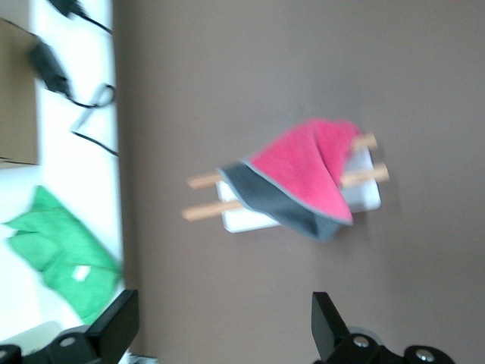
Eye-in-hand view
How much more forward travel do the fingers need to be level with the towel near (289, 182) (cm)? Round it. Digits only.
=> 16
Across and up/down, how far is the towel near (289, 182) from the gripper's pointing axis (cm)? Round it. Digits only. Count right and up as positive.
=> [6, 5]
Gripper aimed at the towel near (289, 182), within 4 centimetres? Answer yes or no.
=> No.
